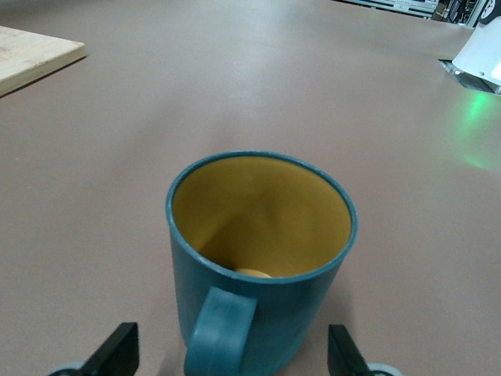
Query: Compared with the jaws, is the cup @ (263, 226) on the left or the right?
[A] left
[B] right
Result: [B]
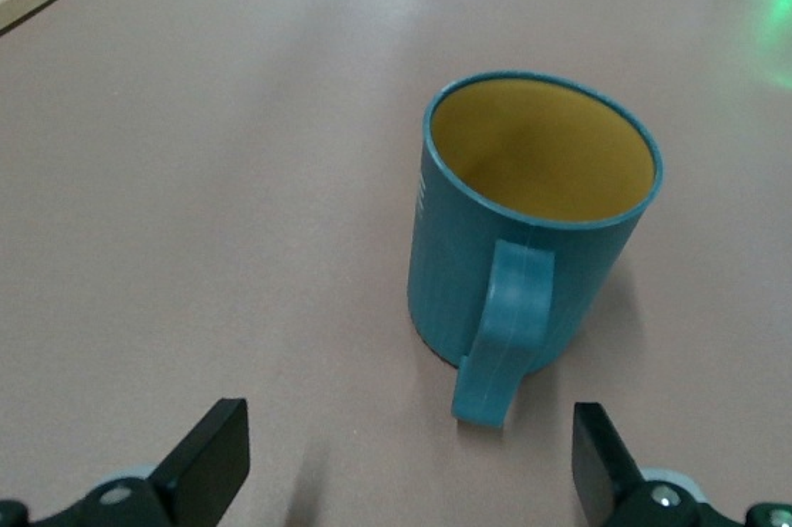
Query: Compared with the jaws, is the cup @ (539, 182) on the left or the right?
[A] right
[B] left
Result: [A]
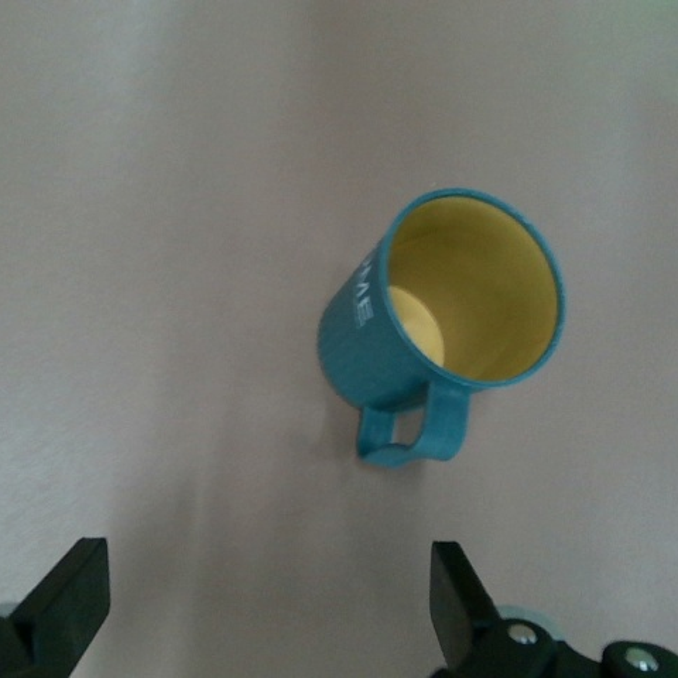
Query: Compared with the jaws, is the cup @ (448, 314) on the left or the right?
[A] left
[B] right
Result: [B]
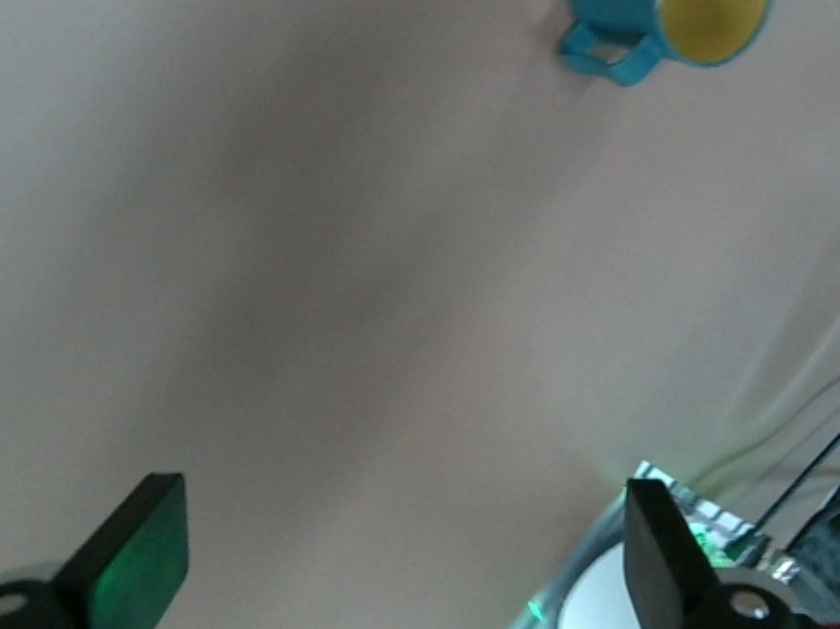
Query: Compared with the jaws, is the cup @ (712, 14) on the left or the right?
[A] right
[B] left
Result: [A]
